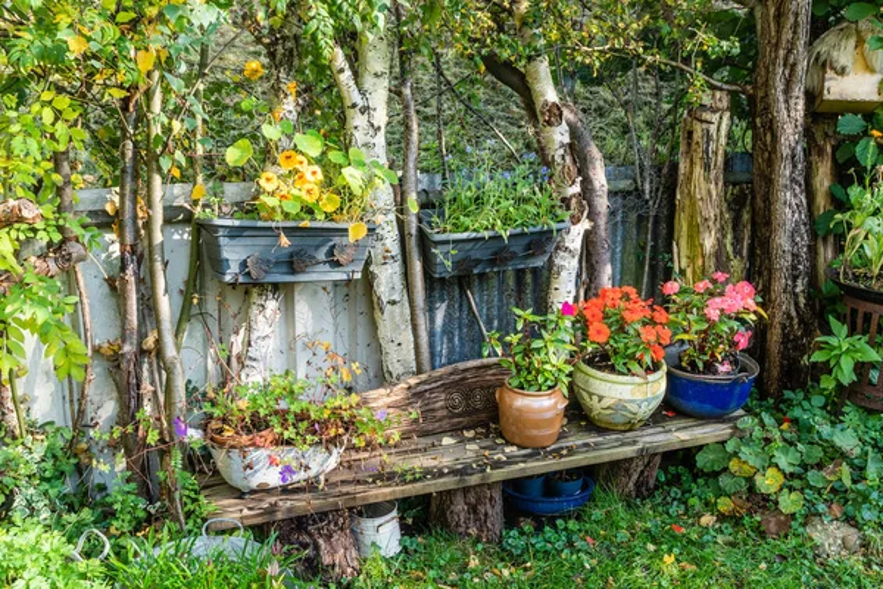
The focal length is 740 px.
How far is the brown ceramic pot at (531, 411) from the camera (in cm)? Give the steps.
Edge pixels: (496, 401), (567, 401)
Physical size ≈ 28.7 cm
Size in the image = 567 - 496 = 71 px
Depth = focal length * physical size / size in the image = 740 * 28.7 / 71 = 299.1 cm
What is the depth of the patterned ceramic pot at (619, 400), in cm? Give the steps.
Edge pixels: (572, 388), (666, 388)
Physical size ≈ 39.2 cm
Size in the image = 666 - 572 = 94 px
Depth = focal length * physical size / size in the image = 740 * 39.2 / 94 = 308.6 cm
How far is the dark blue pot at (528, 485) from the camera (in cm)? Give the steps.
Edge pixels: (511, 486), (545, 485)
Physical size ≈ 15.6 cm
Size in the image = sqrt((545 - 511)^2 + (486 - 485)^2) = 34 px
Depth = focal length * physical size / size in the image = 740 * 15.6 / 34 = 339.5 cm
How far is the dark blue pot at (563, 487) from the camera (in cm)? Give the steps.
Edge pixels: (548, 487), (582, 486)
Physical size ≈ 16.0 cm
Size in the image = sqrt((582 - 548)^2 + (487 - 486)^2) = 34 px
Depth = focal length * physical size / size in the image = 740 * 16.0 / 34 = 348.2 cm
